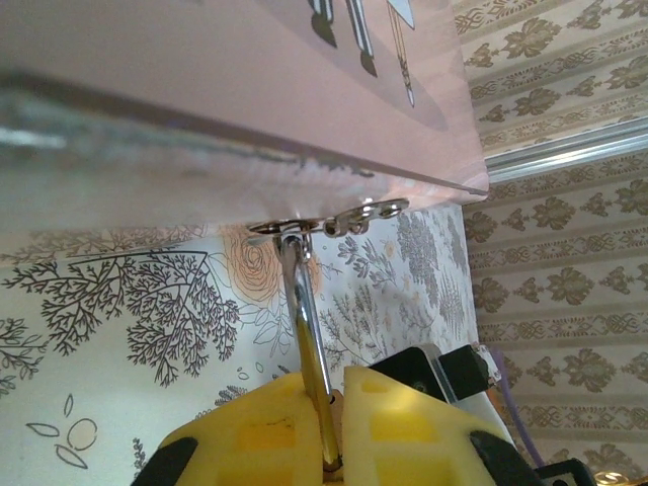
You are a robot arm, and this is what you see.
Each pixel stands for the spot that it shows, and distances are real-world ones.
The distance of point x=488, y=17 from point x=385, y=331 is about 45cm.
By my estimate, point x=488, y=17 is 51cm from the camera.
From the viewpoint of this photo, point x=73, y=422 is 10cm away.
